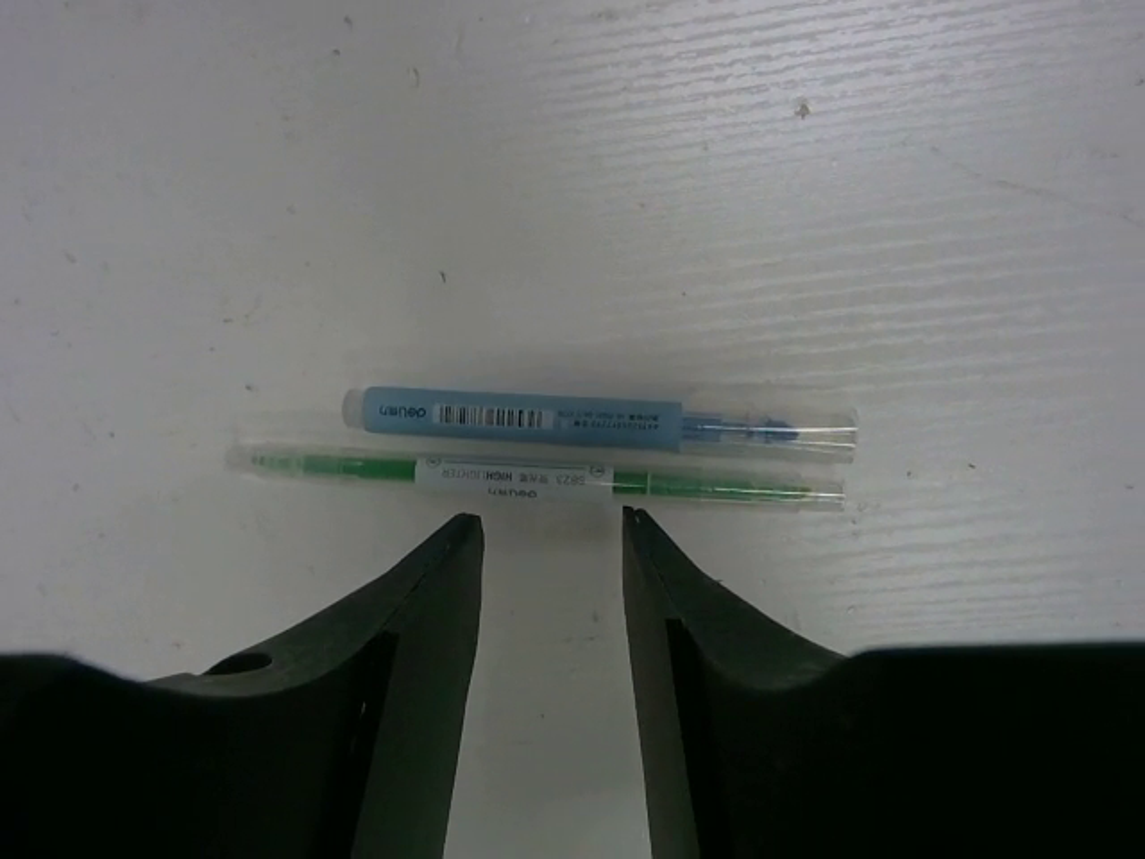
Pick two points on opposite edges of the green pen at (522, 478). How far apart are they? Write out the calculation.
True span ≈ 15.8 cm
Opposite edges: (229, 462), (843, 497)
Span in pixels = √((843 - 229)² + (497 - 462)²) = 615 px
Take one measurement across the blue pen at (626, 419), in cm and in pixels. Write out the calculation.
True span ≈ 12.5 cm
Opposite edges: (344, 404), (856, 432)
Span in pixels = √((856 - 344)² + (432 - 404)²) = 513 px
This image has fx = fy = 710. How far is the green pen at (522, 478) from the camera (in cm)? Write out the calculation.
Distance from the camera = focal length × true span / span in pixels = 710 × 15.8 / 615 = 18.2 cm
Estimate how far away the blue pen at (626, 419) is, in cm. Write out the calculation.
Distance from the camera = focal length × true span / span in pixels = 710 × 12.5 / 513 = 17.3 cm
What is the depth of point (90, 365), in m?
0.187
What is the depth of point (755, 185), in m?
0.153
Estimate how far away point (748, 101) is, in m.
0.149
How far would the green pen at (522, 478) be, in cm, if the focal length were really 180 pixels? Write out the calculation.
Distance from the camera = focal length × true span / span in pixels = 180 × 15.8 / 615 = 4.6 cm
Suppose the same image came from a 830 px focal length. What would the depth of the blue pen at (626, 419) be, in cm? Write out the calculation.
Distance from the camera = focal length × true span / span in pixels = 830 × 12.5 / 513 = 20.2 cm
